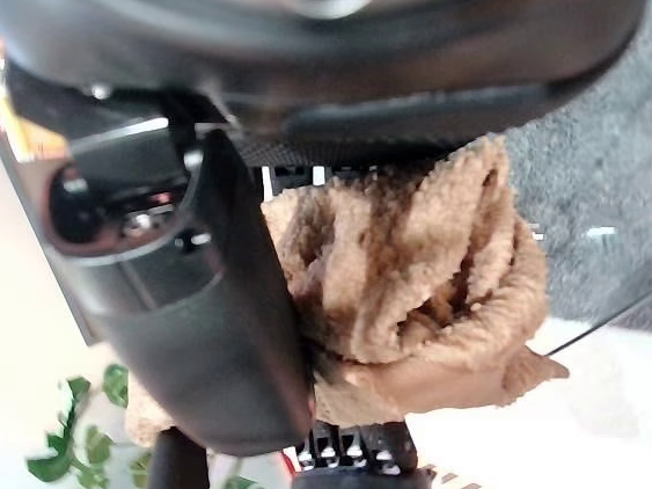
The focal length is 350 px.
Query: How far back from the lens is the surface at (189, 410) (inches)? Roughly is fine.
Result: roughly 3 inches
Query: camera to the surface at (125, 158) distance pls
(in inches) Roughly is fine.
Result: roughly 2 inches
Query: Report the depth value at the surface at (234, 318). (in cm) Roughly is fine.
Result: roughly 6 centimeters
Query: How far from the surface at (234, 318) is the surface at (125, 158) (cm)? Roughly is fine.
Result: roughly 3 centimeters
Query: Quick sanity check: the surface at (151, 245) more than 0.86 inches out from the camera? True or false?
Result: true
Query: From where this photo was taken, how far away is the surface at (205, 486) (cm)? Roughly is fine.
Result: roughly 14 centimeters
